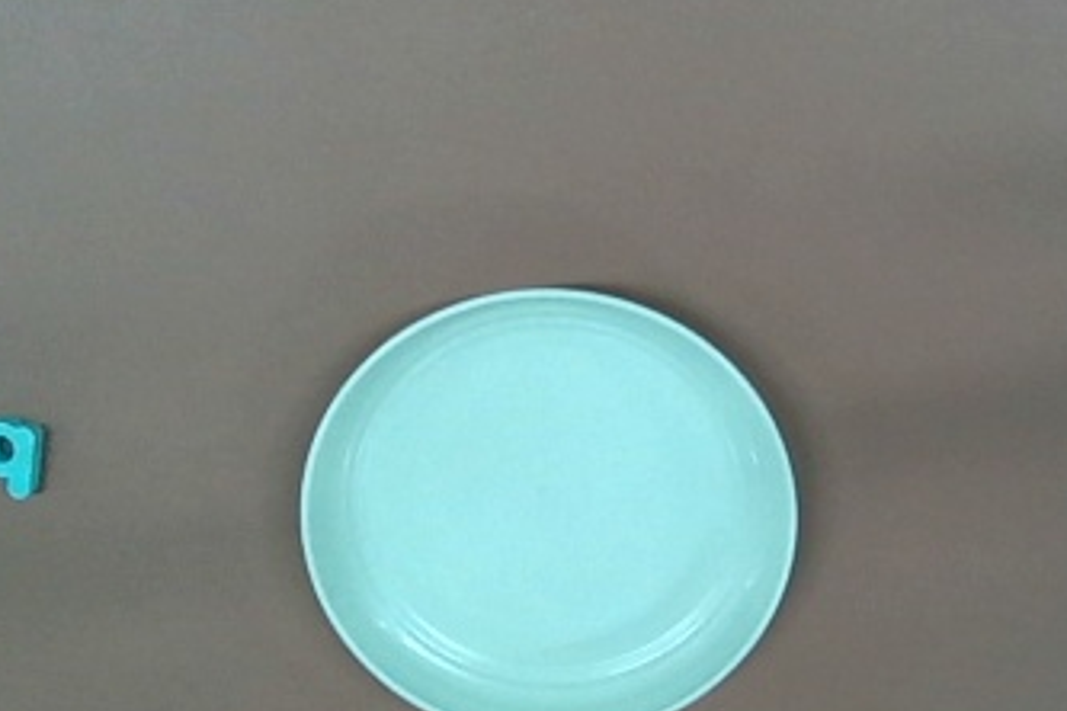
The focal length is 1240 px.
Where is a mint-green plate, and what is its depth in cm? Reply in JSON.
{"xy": [549, 485], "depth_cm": 51.6}
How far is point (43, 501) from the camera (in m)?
0.51
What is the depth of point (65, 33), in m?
0.46
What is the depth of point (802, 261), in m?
0.49
